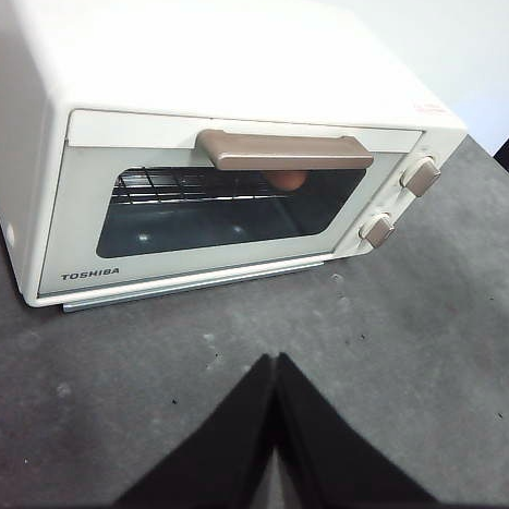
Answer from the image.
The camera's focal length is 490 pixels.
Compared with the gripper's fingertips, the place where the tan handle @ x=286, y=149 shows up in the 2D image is higher.
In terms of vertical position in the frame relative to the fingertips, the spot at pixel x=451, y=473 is further down.
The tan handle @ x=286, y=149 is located 8.5 in from the end effector's fingertips.
